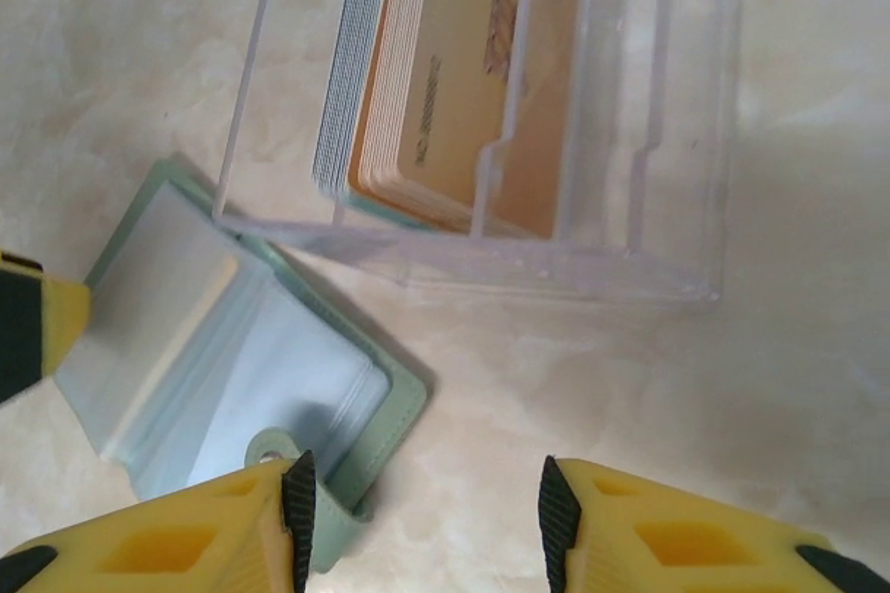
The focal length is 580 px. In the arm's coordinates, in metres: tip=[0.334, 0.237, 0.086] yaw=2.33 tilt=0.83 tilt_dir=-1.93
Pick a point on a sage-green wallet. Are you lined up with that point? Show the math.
Sage-green wallet: pixel (212, 365)
Going straight down, the gripper lands at: (544, 464)
Error right in the image ≈ -0.115 m
Error up in the image ≈ 0.032 m
Image right, in the arm's axes = (cos(yaw), sin(yaw)) = (cos(2.33), sin(2.33)) = (-0.688, 0.725)
Image up, in the arm's axes = (-sin(yaw), cos(yaw)) = (-0.725, -0.688)
Move = error right × image right + error up × image up = -0.115 × (-0.688, 0.725) + 0.032 × (-0.725, -0.688) = (0.056, -0.105) m
Goal = tip + move = (0.334, 0.237) + (0.056, -0.105) = (0.390, 0.132) m
Length of the move = √(0.056² + (-0.105)²) = 0.119 m
Lined up (within 0.02 m)? 0.119 ≥ 0.02, so no
